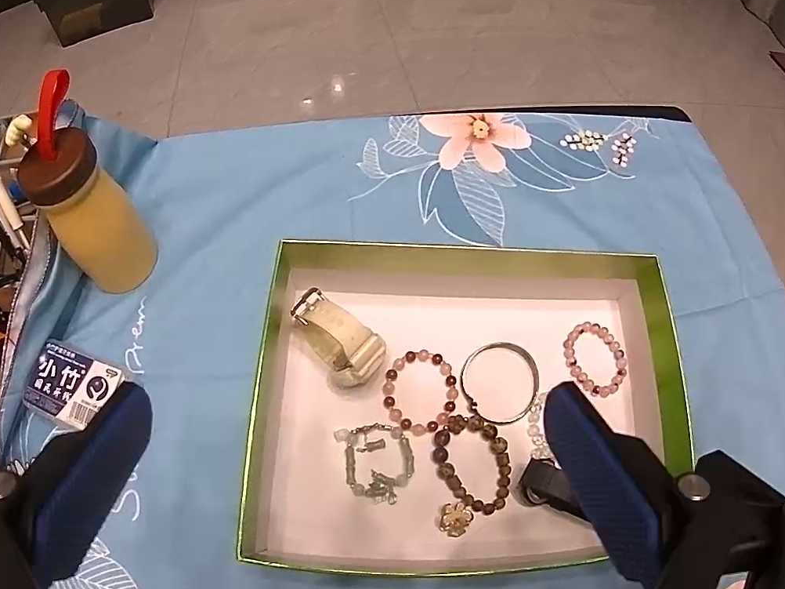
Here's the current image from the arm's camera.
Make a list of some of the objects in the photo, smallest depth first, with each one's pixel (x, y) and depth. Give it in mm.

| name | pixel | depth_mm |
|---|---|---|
| beaded bracelet | [454, 518] | 282 |
| green rimmed box | [298, 510] | 291 |
| white wristwatch | [353, 354] | 298 |
| beaded bracelet | [383, 487] | 298 |
| beaded bracelet | [540, 447] | 306 |
| yellow bottle | [91, 216] | 318 |

